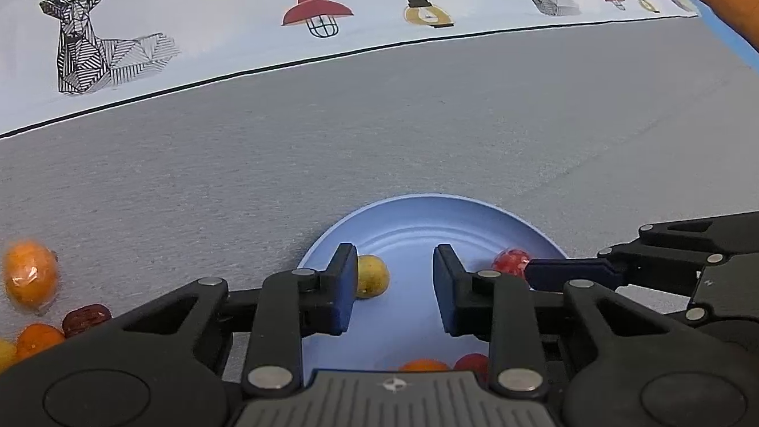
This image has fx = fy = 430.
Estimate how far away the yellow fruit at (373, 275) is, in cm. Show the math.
Actual span ≈ 2.5 cm
Edges: (372, 297), (374, 255)
Apparent span = √((374 − 372)² + (297 − 255)²) = 42 px
Distance = focal length × actual span ÷ apparent span = 430 × 2.5 ÷ 42 = 25.6 cm
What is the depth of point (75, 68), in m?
0.304
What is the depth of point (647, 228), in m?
0.189
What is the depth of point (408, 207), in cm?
27.7
